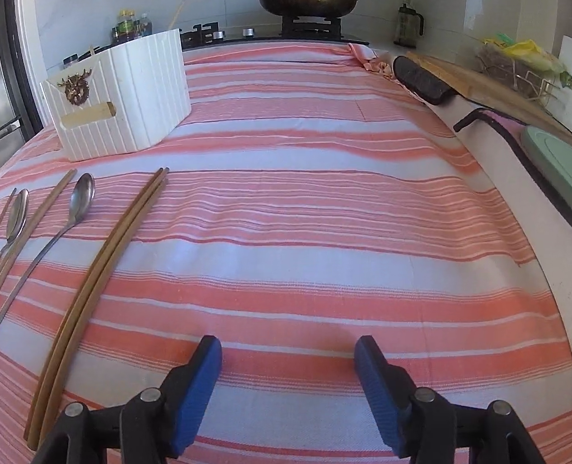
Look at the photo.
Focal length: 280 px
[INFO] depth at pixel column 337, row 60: 53.3 cm
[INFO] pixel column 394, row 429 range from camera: 6.0 cm
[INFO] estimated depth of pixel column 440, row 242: 15.8 cm
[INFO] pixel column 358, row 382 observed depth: 10.3 cm
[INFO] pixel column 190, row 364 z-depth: 8.6 cm
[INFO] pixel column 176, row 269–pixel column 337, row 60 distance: 59.0 cm
